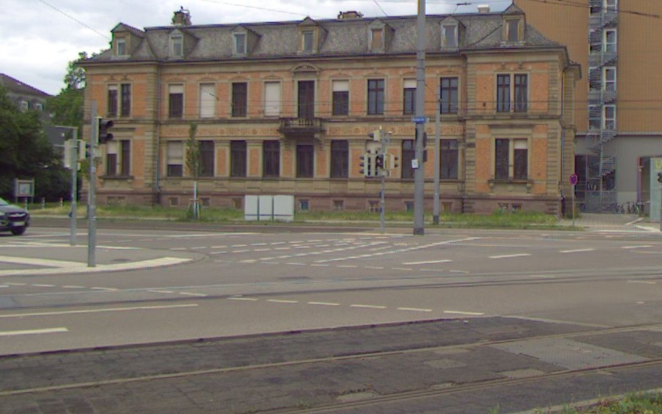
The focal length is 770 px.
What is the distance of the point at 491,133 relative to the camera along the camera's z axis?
5054 centimetres

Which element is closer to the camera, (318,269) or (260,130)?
(318,269)

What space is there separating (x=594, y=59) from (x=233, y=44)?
1375 inches

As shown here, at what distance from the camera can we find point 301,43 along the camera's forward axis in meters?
56.5

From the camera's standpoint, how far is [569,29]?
75.1 metres

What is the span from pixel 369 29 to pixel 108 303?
45.9 m

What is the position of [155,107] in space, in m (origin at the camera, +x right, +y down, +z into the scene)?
(-13.12, -7.22, 59.29)

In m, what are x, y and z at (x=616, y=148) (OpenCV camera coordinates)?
(28.28, -5.56, 74.23)

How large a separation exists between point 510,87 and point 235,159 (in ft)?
68.0

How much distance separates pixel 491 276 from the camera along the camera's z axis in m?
14.1

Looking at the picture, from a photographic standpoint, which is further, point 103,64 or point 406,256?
point 103,64

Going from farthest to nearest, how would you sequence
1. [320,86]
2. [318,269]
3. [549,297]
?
[320,86] > [318,269] > [549,297]

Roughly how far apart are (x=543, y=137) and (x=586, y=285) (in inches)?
1505

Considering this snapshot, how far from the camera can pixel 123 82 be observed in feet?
196

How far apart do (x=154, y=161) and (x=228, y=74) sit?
854 cm

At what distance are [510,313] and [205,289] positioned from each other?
16.2 feet

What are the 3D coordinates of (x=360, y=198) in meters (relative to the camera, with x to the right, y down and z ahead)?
(2.11, -0.57, 54.30)

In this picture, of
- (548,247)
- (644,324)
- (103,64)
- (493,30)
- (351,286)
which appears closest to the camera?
(644,324)

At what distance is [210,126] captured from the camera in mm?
58009

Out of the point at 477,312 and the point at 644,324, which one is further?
the point at 477,312

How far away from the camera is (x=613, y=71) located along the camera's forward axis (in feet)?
242

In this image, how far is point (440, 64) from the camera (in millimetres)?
52296

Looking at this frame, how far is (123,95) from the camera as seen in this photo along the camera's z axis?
59728mm
